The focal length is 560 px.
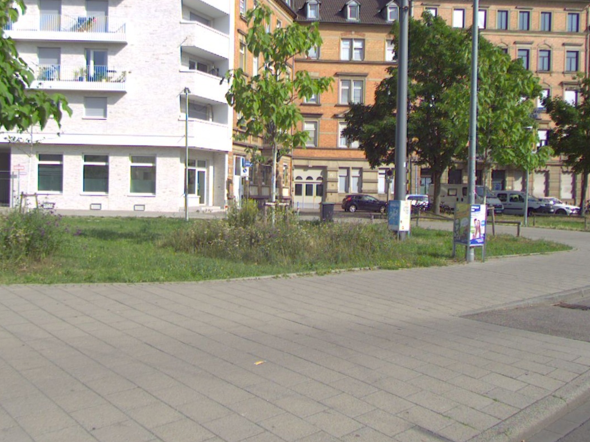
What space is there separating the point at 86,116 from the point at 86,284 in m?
26.6

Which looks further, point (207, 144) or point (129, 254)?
point (207, 144)

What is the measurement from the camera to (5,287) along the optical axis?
22.0ft

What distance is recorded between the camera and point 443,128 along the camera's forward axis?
3015 centimetres

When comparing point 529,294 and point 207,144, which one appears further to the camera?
point 207,144

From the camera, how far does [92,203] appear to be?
3207 cm

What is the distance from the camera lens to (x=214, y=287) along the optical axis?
763 centimetres

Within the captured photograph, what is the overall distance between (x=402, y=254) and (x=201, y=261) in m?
4.55

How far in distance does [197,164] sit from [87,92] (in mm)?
7883

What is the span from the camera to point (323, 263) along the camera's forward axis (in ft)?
34.3

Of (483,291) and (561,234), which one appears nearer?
(483,291)

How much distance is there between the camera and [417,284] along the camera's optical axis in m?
9.09

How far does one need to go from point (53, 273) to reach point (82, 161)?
85.9ft

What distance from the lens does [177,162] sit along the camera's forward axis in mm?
32635

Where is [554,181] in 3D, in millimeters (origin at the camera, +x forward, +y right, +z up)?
(52117, 22642, 3414)

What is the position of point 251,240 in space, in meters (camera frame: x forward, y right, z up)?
(11.62, -0.94, -0.39)

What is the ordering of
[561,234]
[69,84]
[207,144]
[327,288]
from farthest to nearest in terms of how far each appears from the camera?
[207,144], [69,84], [561,234], [327,288]

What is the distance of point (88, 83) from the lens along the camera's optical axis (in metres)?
30.6

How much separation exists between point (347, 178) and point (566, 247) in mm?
32949

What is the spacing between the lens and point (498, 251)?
48.5ft

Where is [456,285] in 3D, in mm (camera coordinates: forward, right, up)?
(9266, 2519, -976)

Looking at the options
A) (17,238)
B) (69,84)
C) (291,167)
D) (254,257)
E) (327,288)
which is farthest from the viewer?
(291,167)

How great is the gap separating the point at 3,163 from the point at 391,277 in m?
37.2
